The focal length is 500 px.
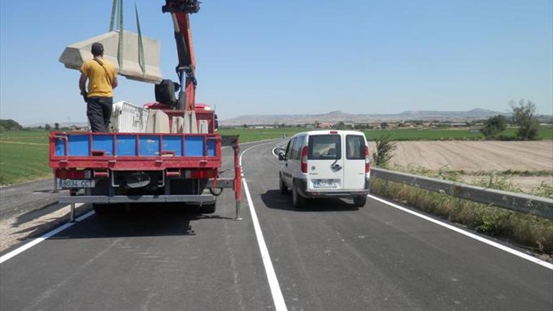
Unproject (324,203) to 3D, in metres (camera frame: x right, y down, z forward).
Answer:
(1.27, 1.28, 13.20)

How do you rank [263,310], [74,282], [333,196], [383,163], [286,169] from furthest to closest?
[383,163] > [286,169] > [333,196] > [74,282] > [263,310]

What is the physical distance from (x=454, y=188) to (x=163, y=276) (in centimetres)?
682

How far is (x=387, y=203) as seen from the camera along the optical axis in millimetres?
12984

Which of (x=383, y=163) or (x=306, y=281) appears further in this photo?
(x=383, y=163)

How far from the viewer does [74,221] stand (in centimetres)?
1021

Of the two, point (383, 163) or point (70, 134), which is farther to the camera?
point (383, 163)

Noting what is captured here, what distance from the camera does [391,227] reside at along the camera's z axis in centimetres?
938

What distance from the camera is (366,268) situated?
6.50 meters

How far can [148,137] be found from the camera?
8.52 metres

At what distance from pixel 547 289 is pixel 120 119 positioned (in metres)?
7.82

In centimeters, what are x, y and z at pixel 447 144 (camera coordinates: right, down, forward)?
(2147, -134, 6297)

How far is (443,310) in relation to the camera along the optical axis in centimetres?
498

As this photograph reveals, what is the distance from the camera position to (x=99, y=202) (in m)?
8.43

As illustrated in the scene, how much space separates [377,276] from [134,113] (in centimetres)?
672

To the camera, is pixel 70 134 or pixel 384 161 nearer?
pixel 70 134

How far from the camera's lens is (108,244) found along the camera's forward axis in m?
8.05

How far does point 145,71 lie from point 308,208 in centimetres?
504

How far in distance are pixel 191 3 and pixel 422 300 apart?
362 inches

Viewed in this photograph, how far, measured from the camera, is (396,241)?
8117 mm

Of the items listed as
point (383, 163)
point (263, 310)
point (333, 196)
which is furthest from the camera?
point (383, 163)

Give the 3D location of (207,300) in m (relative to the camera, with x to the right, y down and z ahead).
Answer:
(-0.72, 1.52, 5.27)

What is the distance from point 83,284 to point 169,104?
806 cm
